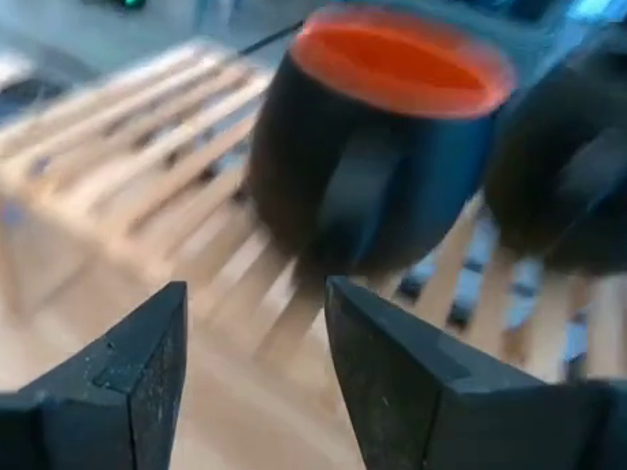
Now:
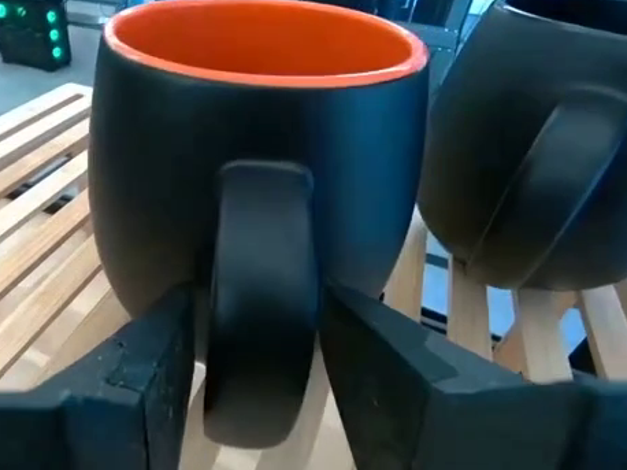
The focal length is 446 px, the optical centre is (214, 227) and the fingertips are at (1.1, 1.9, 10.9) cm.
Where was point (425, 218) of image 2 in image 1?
[486, 198]
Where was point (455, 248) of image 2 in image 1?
[503, 223]
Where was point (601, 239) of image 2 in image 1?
[613, 239]
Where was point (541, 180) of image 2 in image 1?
[567, 190]
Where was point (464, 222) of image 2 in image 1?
[512, 208]
